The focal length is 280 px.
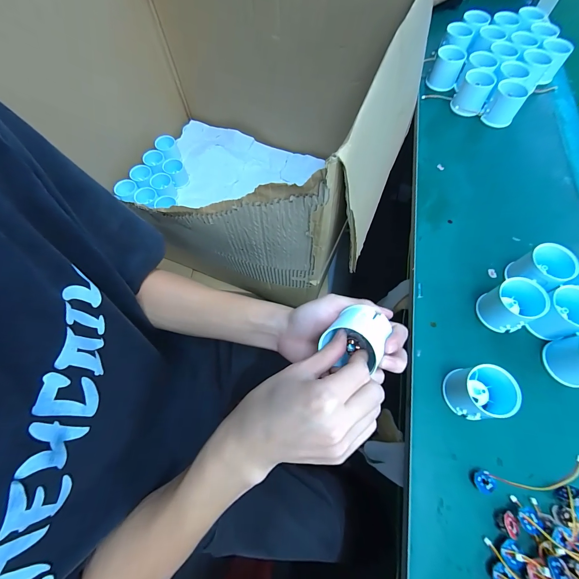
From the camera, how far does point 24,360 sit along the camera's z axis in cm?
19.0

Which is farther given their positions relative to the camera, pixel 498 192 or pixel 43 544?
pixel 498 192

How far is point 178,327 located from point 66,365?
0.465 feet

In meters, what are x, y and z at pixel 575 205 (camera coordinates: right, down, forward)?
(0.450, -0.133, 0.447)

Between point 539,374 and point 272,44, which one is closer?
point 539,374

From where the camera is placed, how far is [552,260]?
35.8 cm

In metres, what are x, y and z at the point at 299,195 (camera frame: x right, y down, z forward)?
(0.011, -0.106, 0.320)

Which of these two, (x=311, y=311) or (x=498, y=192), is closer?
(x=311, y=311)

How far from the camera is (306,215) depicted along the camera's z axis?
0.347 metres

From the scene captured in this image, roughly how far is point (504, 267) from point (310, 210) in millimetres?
294

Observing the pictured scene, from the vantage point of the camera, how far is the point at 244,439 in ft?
0.715

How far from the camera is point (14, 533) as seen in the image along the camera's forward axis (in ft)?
0.610

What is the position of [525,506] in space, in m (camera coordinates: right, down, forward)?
(0.238, 0.220, 0.287)

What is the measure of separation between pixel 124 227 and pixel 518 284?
45.4 centimetres

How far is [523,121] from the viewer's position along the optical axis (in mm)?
517

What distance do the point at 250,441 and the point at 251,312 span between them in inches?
5.67

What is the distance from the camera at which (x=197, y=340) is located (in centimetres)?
46.9

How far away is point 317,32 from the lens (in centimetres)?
55.2

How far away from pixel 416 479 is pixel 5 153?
1.466 feet

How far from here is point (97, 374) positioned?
248mm

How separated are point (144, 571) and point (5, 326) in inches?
9.09

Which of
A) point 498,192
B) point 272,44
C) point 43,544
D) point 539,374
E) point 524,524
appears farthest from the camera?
point 272,44

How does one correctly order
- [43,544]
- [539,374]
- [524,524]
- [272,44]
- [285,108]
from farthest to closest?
1. [285,108]
2. [272,44]
3. [539,374]
4. [524,524]
5. [43,544]
